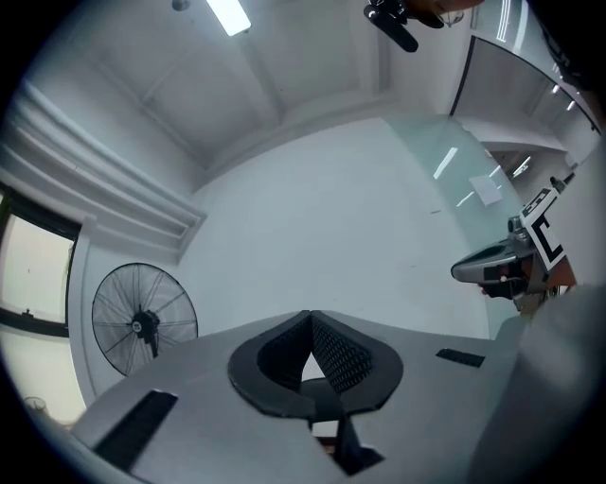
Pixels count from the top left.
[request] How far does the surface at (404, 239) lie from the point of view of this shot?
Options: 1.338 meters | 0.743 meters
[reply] 0.743 meters
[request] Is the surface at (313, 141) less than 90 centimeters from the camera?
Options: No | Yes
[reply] No
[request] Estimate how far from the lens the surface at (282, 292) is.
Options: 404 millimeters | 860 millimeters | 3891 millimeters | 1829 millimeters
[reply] 860 millimeters
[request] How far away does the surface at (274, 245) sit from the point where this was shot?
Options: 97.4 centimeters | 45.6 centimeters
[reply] 97.4 centimeters
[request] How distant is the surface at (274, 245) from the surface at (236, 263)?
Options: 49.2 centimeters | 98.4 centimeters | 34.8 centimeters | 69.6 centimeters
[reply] 34.8 centimeters
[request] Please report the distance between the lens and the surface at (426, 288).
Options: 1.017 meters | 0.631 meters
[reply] 0.631 meters
